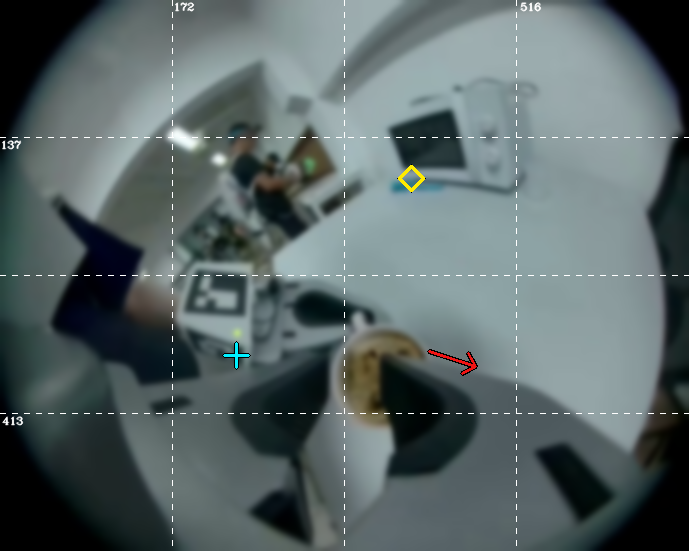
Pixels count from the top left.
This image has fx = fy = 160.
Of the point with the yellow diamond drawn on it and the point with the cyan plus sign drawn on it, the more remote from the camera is the point with the yellow diamond drawn on it.
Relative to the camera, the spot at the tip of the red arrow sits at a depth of 15.0 cm.
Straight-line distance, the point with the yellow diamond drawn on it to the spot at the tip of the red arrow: 62.0 cm.
